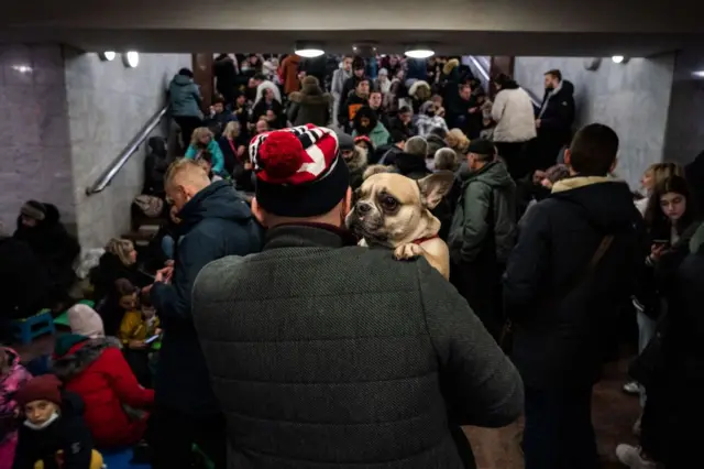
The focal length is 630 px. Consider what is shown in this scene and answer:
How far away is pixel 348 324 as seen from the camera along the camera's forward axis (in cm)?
128

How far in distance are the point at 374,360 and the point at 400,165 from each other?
3.58 metres

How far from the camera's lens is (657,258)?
127 inches

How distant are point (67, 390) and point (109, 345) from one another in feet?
1.14

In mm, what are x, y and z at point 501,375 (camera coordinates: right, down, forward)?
(312, 296, 1318)

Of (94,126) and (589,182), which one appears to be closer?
(589,182)

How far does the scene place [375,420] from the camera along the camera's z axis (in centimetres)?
129

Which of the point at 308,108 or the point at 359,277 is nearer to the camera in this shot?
the point at 359,277

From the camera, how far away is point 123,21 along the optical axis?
200 inches

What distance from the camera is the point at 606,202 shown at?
103 inches

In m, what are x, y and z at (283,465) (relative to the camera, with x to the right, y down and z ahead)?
(-0.15, 0.49, 1.34)

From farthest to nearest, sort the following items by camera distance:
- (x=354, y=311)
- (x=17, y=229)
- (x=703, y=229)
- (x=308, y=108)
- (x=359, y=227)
(x=308, y=108) → (x=17, y=229) → (x=703, y=229) → (x=359, y=227) → (x=354, y=311)

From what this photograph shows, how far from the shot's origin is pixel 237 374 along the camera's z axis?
137 centimetres

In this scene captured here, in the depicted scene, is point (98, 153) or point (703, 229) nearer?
point (703, 229)

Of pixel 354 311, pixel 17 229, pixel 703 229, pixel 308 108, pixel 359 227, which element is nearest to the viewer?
pixel 354 311

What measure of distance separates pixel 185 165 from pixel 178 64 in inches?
291

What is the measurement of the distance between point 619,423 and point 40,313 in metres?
4.94

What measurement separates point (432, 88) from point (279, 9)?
5.79m

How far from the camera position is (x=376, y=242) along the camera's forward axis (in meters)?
2.07

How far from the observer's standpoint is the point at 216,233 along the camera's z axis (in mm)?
2551

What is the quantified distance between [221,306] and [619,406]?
3800 millimetres

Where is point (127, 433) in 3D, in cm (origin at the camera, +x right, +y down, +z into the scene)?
(-138, 122, 385)

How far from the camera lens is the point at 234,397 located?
1384 mm
